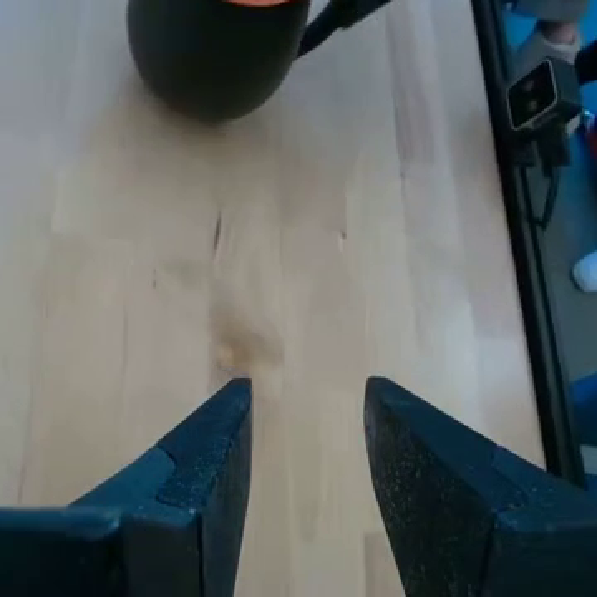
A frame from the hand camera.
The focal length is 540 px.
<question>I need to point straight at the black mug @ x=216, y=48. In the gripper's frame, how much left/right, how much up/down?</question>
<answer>1.3 inches to the left and 3.4 inches up</answer>
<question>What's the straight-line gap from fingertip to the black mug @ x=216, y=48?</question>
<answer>9.3 inches</answer>
